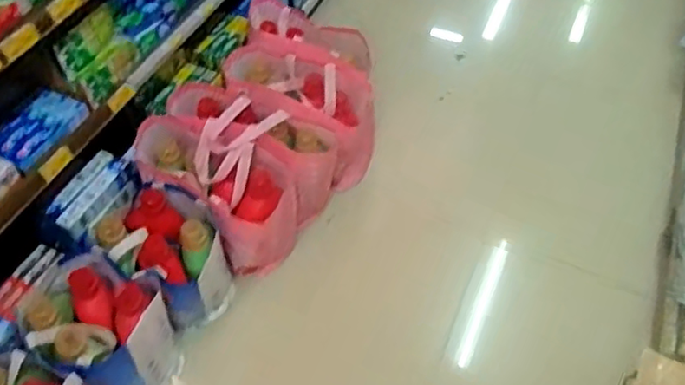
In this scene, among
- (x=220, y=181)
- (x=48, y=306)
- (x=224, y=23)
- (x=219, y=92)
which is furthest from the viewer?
(x=224, y=23)

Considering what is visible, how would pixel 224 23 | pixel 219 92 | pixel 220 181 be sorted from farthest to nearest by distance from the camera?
pixel 224 23 > pixel 219 92 > pixel 220 181

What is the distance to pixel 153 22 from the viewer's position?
170.2 centimetres

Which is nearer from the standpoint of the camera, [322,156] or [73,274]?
[73,274]

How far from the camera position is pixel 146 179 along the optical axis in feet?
5.314

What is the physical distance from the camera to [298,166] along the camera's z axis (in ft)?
5.446

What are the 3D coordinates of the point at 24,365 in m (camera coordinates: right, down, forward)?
(-0.678, 0.369, 1.310)

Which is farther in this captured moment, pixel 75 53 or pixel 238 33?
pixel 238 33

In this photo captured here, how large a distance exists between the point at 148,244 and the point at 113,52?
504 mm

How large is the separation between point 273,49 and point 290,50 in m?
0.063

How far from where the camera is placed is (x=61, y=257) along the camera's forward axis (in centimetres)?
151.4

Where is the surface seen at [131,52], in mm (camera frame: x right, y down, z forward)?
(-560, -371, 1627)

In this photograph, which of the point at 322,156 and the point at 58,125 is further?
the point at 322,156

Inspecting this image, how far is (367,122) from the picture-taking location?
1.878 meters

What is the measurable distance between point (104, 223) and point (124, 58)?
43.5 centimetres

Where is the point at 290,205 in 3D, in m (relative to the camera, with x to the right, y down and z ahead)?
(-0.137, 0.033, 1.633)

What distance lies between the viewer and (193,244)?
58.86 inches

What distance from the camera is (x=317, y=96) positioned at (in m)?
1.895

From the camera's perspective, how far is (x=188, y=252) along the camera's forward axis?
1490mm

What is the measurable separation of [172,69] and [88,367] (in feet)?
3.324

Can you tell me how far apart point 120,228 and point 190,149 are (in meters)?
0.281

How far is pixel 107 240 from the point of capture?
4.987 feet

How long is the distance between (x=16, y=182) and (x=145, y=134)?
1.277 ft
